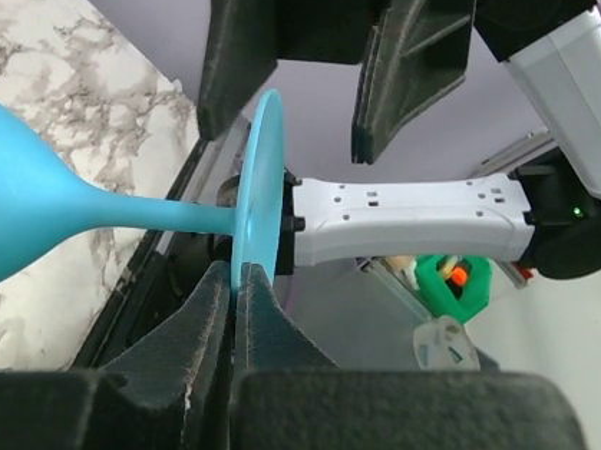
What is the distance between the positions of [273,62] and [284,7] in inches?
0.89

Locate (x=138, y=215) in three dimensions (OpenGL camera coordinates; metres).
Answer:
(-0.047, 0.003, -0.159)

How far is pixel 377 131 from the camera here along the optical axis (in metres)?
0.168

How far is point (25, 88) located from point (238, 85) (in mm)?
395

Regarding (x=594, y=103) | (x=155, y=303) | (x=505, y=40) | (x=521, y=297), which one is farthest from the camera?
(x=521, y=297)

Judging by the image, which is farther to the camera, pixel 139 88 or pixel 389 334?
pixel 389 334

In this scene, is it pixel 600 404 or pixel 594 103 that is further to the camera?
pixel 600 404

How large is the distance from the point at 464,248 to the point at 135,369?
0.425 m

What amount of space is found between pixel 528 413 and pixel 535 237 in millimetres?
461

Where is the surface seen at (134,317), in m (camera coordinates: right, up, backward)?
(-0.145, -0.080, -0.483)

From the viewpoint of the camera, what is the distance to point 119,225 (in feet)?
0.530

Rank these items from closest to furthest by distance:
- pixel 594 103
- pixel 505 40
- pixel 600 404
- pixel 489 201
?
pixel 505 40, pixel 594 103, pixel 489 201, pixel 600 404

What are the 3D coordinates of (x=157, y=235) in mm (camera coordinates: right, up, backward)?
(-144, -11, -555)

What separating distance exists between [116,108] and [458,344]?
614 millimetres

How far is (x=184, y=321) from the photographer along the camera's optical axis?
10.1 cm

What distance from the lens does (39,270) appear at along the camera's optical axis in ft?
1.422

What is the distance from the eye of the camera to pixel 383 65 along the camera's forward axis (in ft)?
0.546

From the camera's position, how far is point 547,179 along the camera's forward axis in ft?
1.539

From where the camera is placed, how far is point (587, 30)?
32.3cm

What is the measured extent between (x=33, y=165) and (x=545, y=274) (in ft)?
1.420

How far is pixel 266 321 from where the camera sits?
0.333 feet

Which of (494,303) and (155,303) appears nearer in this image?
(155,303)

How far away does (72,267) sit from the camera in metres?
0.459
